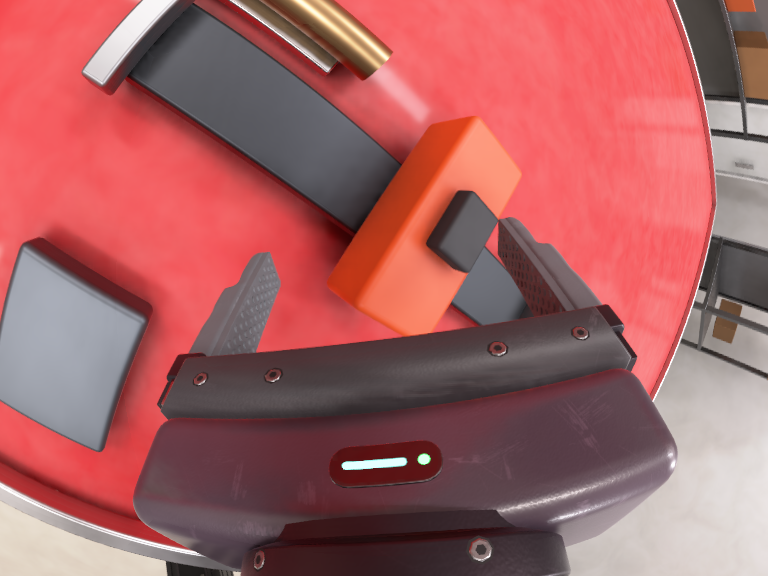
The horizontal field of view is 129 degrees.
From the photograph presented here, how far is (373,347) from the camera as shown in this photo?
3.03 inches

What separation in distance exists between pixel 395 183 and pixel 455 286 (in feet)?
0.252

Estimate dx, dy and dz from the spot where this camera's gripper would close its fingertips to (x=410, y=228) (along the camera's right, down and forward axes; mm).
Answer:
(14, -14, 19)

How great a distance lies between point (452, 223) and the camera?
17.7 cm

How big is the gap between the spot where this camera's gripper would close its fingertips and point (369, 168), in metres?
0.081

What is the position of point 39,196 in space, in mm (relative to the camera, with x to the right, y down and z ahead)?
(-217, -58, 130)

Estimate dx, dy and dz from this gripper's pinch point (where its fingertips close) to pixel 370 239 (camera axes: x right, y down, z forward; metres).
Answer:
(-0.009, -0.011, 0.039)

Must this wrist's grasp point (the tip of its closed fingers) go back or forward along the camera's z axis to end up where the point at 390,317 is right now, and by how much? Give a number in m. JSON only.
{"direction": "forward", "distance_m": 0.028}

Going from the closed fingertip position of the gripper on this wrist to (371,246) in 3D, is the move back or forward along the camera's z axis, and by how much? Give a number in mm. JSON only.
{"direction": "forward", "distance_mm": 33}

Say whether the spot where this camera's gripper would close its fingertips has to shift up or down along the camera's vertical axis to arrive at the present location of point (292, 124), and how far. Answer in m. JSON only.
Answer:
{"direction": "up", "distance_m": 0.080}

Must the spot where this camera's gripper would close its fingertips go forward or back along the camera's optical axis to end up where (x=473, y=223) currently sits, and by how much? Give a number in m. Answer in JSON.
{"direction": "forward", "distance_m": 0.020}

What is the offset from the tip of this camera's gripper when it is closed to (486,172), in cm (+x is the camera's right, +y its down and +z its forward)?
(6.3, -5.4, 3.5)

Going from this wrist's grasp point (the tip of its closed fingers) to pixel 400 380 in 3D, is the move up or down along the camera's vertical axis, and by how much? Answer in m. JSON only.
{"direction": "down", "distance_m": 0.037}

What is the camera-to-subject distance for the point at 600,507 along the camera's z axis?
1.59 inches

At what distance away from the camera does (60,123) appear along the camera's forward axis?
0.125m

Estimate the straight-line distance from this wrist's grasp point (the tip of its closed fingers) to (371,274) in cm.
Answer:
2.3

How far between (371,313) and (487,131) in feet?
0.433

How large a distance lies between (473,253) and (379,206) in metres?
0.068

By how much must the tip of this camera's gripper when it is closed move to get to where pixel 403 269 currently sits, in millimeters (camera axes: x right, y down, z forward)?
(10, 8, 23)

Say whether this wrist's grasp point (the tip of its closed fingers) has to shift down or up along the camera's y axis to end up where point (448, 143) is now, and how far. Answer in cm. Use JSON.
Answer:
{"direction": "up", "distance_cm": 6.9}
